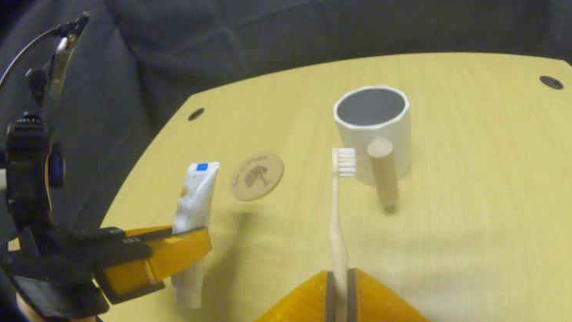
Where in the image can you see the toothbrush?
(337, 220)

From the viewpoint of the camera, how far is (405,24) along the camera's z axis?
0.517 meters

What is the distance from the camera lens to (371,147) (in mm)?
223

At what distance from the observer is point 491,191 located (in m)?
0.225

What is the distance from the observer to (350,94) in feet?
0.997

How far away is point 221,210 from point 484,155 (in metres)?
0.412

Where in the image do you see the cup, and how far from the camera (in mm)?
(373, 128), 243 mm

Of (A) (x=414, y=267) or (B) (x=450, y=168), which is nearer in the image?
(A) (x=414, y=267)

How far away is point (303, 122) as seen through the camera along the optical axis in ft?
1.553

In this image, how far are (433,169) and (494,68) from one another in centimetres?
36.3

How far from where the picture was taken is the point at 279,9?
0.619m

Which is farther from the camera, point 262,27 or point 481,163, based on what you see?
point 262,27

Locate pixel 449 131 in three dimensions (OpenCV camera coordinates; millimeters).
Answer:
(245, -56, 316)

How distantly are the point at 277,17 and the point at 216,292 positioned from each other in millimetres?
780

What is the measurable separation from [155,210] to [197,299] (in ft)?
1.034

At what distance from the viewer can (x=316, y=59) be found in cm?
72.3

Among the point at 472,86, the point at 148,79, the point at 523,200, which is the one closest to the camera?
the point at 523,200

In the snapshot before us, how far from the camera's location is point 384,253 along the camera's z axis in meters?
0.240

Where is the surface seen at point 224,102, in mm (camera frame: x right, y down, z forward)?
(-186, -193, 702)
